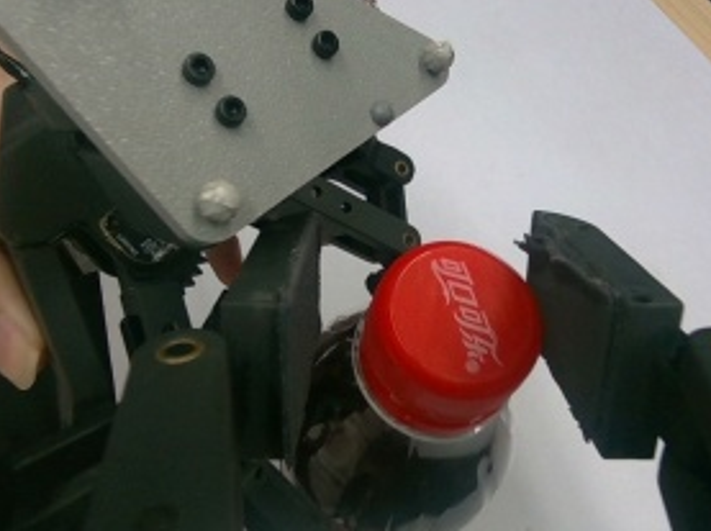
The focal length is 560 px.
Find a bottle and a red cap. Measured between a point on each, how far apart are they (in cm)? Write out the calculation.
Bottle: at (424, 360), depth: about 9.9 cm
Red cap: at (453, 321), depth: about 9.8 cm
Gap across the image: about 0.9 cm
Depth gap = 9.9 - 9.8 = 0.1 cm
Total distance = sqrt(gap across the image^2 + depth gap^2) = sqrt(0.9^2 + 0.1^2) = 0.9 cm
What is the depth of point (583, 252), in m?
0.105
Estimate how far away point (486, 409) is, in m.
0.103
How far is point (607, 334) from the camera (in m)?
0.090
